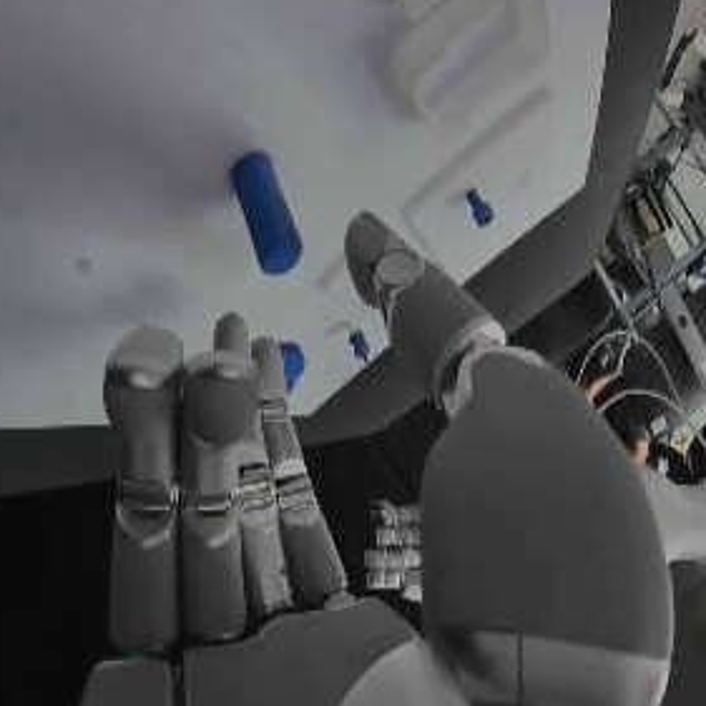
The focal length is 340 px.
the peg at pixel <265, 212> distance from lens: 11.8 cm.
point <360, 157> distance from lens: 16.2 cm.
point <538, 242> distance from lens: 36.7 cm.
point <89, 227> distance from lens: 11.1 cm.
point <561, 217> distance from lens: 33.7 cm.
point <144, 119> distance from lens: 9.6 cm.
